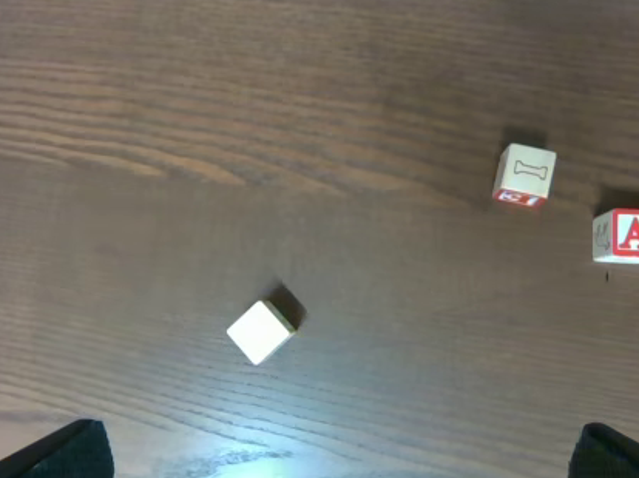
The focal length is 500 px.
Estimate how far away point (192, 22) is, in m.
0.38
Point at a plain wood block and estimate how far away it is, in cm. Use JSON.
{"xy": [525, 170], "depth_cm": 31.4}
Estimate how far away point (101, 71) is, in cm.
37.9
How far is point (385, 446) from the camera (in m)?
0.34
